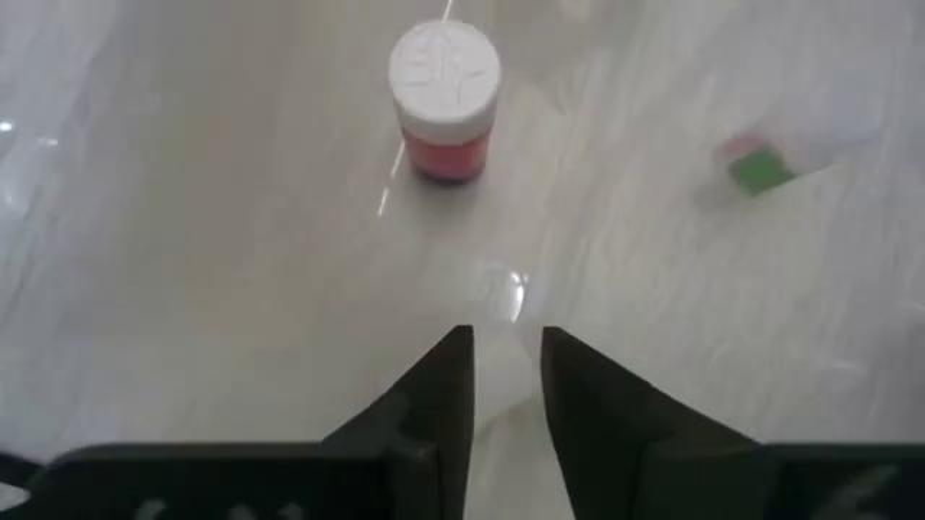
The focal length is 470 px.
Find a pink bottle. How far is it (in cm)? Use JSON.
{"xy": [444, 100], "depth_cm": 15.0}
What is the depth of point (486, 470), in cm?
21.8
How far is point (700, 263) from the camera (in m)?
0.232
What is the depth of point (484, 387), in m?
0.222
